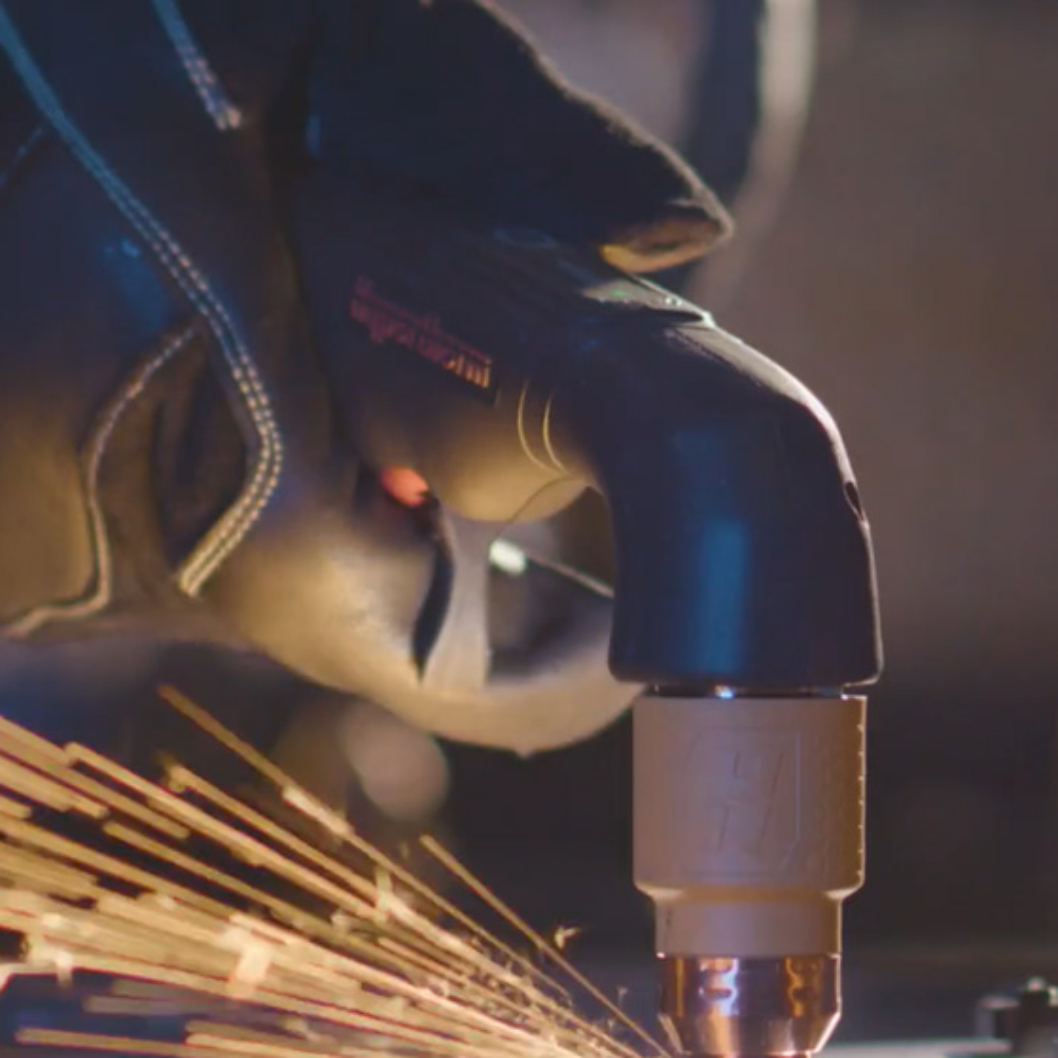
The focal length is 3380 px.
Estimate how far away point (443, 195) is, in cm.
49.9
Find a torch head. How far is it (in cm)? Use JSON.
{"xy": [746, 879], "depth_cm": 44.4}
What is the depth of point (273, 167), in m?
0.514
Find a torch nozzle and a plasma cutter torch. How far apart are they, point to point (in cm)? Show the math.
Torch nozzle: at (752, 1028), depth ~ 45.6 cm
Plasma cutter torch: at (687, 570), depth ~ 44.3 cm
Difference across the image ~ 6.2 cm
Depth difference = 45.6 - 44.3 = 1.3 cm
Distance = sqrt(difference across the image**2 + depth difference**2) = sqrt(6.2**2 + 1.3**2) = 6.3 cm
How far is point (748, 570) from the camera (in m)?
0.440
